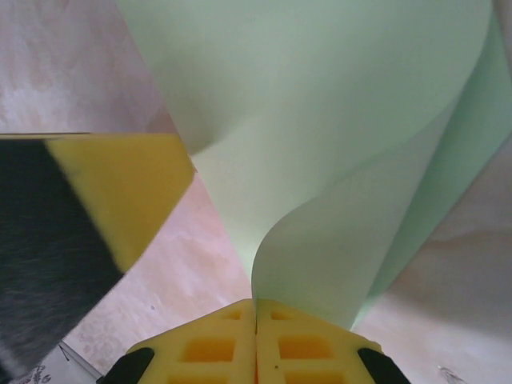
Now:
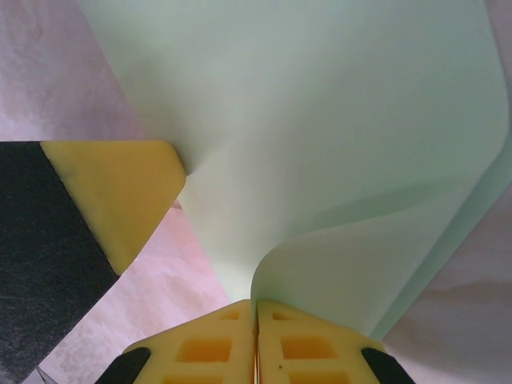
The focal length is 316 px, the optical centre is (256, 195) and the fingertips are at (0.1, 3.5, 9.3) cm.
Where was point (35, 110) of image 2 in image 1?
[60, 80]
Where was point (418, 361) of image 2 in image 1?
[416, 308]
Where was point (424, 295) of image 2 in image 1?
[426, 246]
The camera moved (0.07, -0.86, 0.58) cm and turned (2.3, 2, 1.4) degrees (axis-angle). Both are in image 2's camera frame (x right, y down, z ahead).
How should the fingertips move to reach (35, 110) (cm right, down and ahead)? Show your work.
Same point in image 1: (60, 80)
Lens distortion: small
Corrected for the turn = (60, 80) rotated by (-2.3, -2, -1.4) degrees = (45, 97)
Disparity in y = 97 - 110 = -13 px
Pixels from centre = 97 - 195 = -98 px
Depth = (focal length * move down - pixels from centre * move ahead) / disparity = (316 * (-0.86) - (-98) * 0.58) / (-13) = (-271.76 - (-56.84)) / (-13) = -214.92 / (-13) = 16.5 cm
Right of the camera ~ -11.7 cm
Down from the camera ~ -4.5 cm
Offset = (right, down, depth) - fingertips = (-11.7, -4.5, 16.5) - (0.1, 3.5, 9.3) = (-11.8, -8.0, 7.2) cm
Between the fingers? no
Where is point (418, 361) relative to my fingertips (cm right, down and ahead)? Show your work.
Same point in image 1: (416, 308)
Lens distortion: small
Corrected for the turn = (416, 308) rotated by (-2.3, -2, -1.4) degrees = (407, 317)
Disparity in y = 317 - 361 = -44 px
Pixels from centre = 317 - 195 = 122 px
Depth = (focal length * move down - pixels from centre * move ahead) / disparity = (316 * (-0.86) - 122 * 0.58) / (-44) = (-271.76 - 70.76) / (-44) = -342.52 / (-44) = 7.8 cm
Right of the camera = (x - centre x) * depth / focal length = (418 - 256) * 7.8 / 316 = 4.0 cm
Down from the camera = (y - centre y) * depth / focal length = (361 - 195) * 7.8 / 316 = 4.1 cm
Offset = (right, down, depth) - fingertips = (4.0, 4.1, 7.8) - (0.1, 3.5, 9.3) = (3.9, 0.6, -1.5) cm
Between the fingers? maybe
